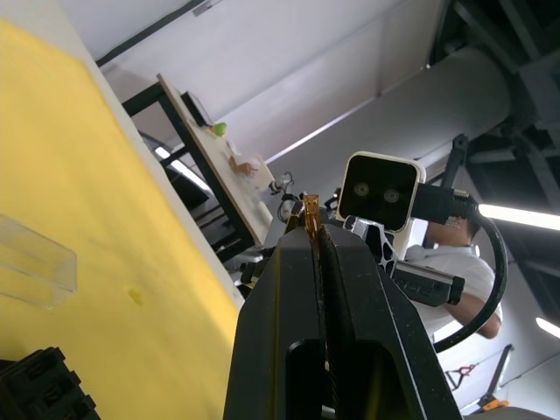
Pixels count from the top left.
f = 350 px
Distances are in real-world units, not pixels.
range the point at x=113, y=249 to the point at x=49, y=374: 7.2 inches
range the point at x=439, y=210 to the point at x=73, y=224: 11.4 inches
closer: the point at x=113, y=249 or the point at x=439, y=210: the point at x=439, y=210
the point at x=465, y=196 camera distance: 7.7 inches
depth at the point at x=73, y=224: 11.8 inches
the point at x=129, y=278 farther than the point at x=49, y=374 by: 6.5 inches
distance from camera to the point at x=102, y=237: 12.9 inches
3D dist the point at x=102, y=237 to the point at x=129, y=278: 1.8 inches
